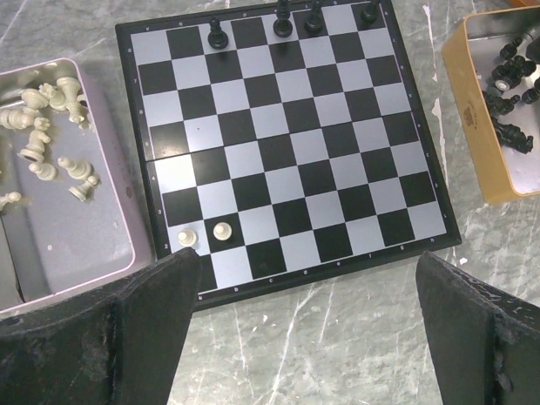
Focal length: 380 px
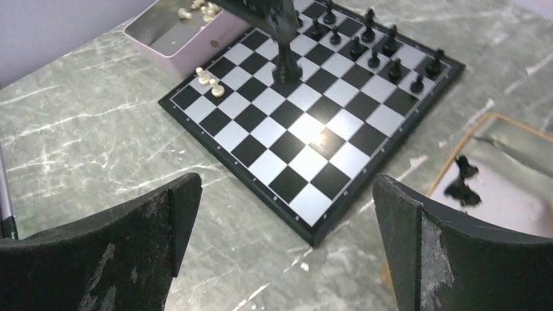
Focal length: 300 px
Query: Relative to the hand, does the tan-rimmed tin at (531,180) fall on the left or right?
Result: Right.
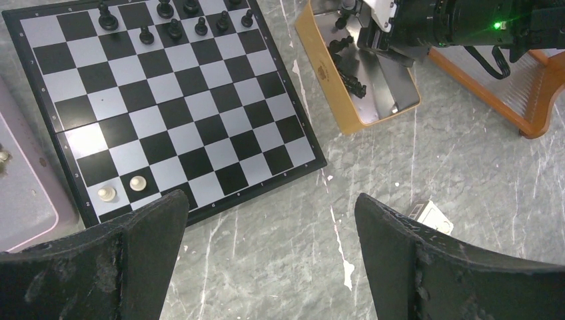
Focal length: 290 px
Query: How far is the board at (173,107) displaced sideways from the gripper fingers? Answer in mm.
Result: Left by 122 millimeters.
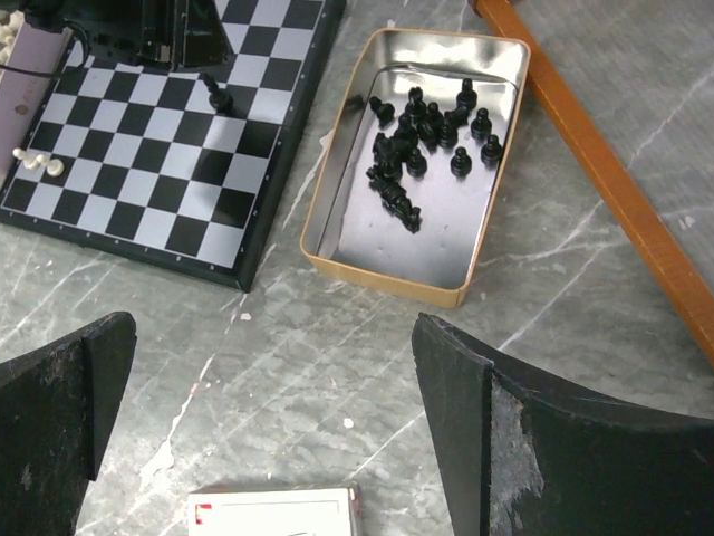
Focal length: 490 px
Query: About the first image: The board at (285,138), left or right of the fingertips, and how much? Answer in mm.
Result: Left by 31 millimeters.
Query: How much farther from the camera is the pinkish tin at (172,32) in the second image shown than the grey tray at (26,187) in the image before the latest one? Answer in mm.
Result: 197 millimeters.
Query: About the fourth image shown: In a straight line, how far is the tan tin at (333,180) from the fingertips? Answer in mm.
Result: 246 millimeters.
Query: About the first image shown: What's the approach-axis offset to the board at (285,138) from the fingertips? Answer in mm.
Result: 202 millimeters.
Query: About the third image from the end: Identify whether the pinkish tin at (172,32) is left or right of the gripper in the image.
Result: Left.
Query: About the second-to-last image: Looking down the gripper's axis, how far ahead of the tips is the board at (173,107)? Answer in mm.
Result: 179 millimeters.
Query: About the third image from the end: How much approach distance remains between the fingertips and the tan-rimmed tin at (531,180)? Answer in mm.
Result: 84 millimeters.
